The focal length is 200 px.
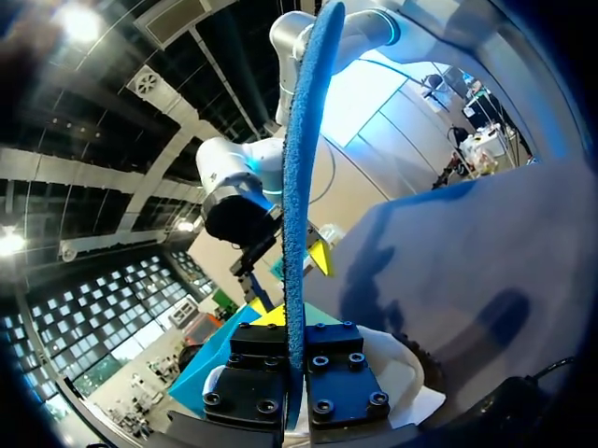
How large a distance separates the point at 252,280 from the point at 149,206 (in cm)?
818.5

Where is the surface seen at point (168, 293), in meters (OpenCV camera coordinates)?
(-5.628, 2.840, 6.986)

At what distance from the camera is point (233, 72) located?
4.488 m

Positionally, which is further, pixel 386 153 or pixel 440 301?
pixel 386 153

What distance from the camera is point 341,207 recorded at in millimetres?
2107

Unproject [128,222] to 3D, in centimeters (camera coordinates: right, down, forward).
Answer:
(-633.2, -23.0, 540.3)

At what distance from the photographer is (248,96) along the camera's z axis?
18.653ft

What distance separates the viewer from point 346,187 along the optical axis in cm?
207.4

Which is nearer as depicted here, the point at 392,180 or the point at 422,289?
the point at 422,289

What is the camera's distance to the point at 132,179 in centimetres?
448.6

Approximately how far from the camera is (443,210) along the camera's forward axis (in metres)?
0.349

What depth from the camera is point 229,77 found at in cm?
461.0

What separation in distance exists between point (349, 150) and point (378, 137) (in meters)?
0.416

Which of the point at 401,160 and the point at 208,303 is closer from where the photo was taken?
the point at 401,160

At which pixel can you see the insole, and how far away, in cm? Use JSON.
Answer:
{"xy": [299, 188], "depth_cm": 5.9}

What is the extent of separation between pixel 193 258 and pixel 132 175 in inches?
182.87

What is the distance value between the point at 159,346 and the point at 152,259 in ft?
13.354

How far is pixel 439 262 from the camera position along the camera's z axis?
256 mm
